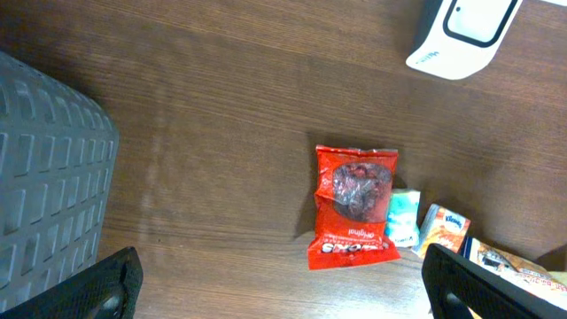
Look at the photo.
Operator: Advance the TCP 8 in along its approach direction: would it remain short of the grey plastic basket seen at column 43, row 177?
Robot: No
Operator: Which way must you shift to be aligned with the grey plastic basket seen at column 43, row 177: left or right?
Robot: Left
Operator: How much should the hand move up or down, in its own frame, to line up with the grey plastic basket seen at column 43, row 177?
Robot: 1.1 in down
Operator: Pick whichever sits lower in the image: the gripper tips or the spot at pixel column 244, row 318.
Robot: The spot at pixel column 244, row 318
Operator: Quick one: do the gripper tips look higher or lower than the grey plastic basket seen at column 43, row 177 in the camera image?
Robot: Lower
